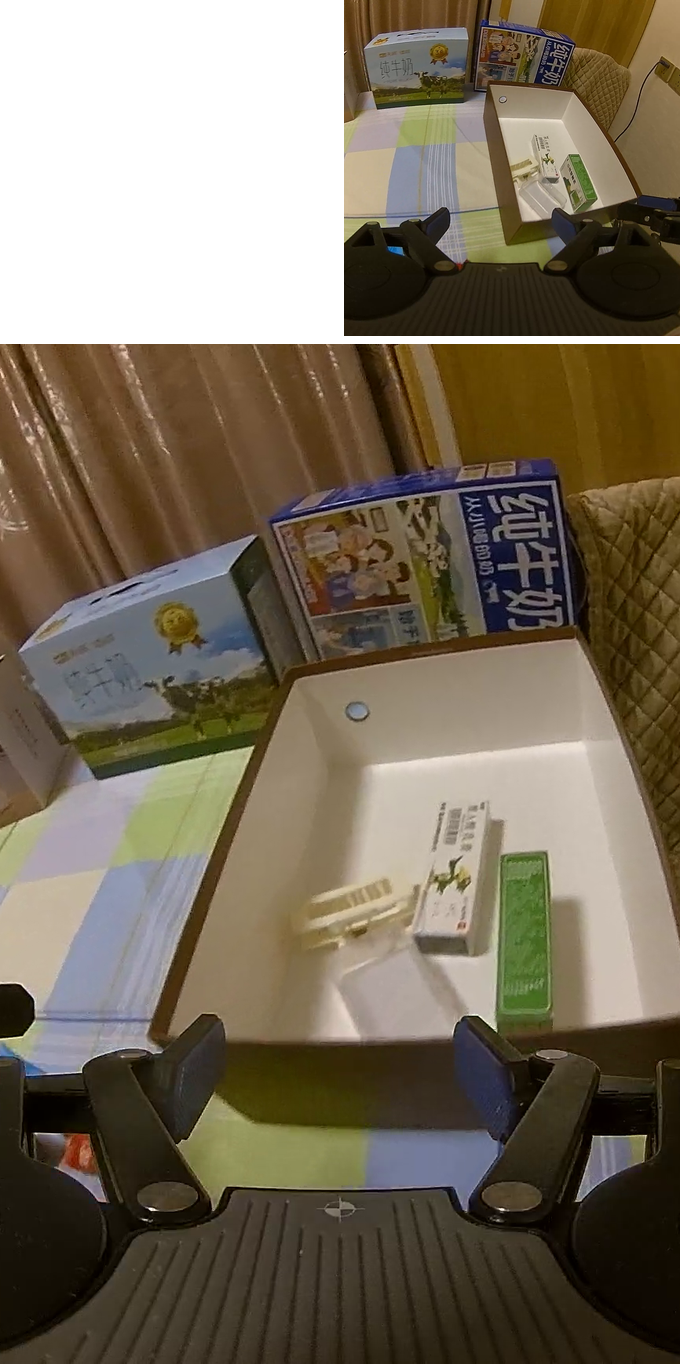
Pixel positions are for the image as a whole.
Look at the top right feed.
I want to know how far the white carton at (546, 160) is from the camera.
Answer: 42.6 cm
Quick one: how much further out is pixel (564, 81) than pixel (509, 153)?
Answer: 17.1 cm
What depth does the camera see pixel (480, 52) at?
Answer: 47.3 cm
